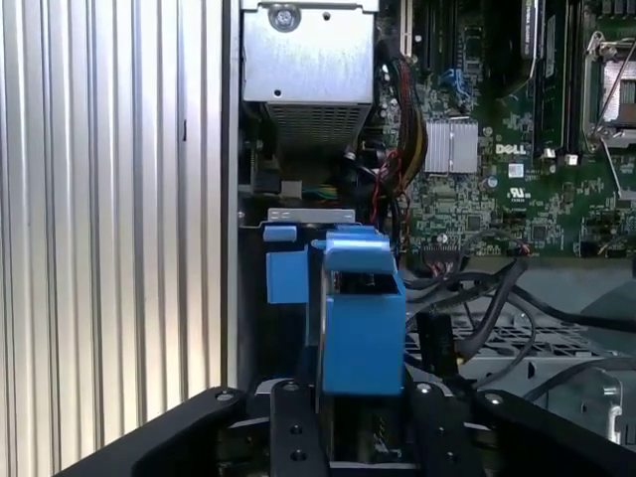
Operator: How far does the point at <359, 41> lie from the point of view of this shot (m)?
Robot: 0.187
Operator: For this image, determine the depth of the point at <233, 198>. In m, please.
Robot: 0.184
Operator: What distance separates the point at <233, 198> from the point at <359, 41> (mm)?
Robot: 96
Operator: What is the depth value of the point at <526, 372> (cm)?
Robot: 26.2
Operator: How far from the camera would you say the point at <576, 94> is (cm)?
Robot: 33.0
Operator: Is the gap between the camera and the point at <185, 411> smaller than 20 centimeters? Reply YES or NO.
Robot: YES
